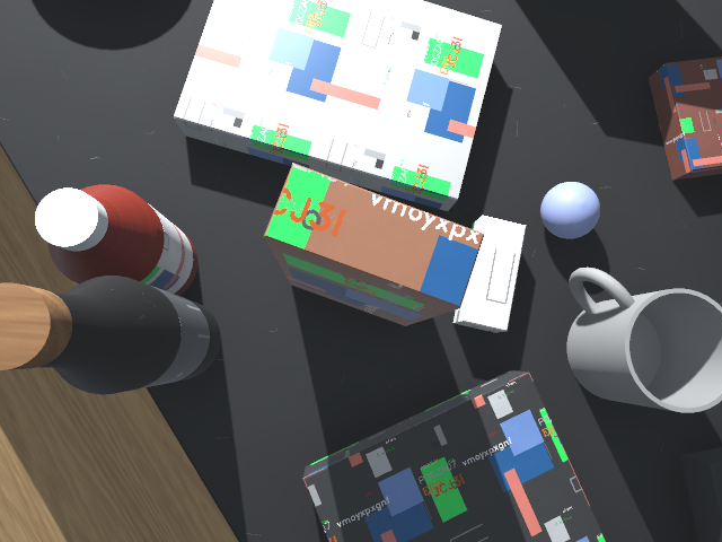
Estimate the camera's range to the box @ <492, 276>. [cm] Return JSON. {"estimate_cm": 41.5}
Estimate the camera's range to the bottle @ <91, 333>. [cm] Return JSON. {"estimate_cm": 23.5}
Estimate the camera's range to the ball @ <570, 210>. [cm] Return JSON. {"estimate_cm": 41.5}
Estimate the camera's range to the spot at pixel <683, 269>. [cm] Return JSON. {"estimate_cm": 45.8}
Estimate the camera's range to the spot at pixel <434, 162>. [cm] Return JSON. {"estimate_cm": 42.1}
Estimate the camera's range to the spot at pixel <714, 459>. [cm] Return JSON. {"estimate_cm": 41.0}
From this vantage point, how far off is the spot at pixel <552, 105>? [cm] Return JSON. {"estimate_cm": 47.2}
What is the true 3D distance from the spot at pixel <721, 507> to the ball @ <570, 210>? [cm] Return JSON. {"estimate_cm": 24.0}
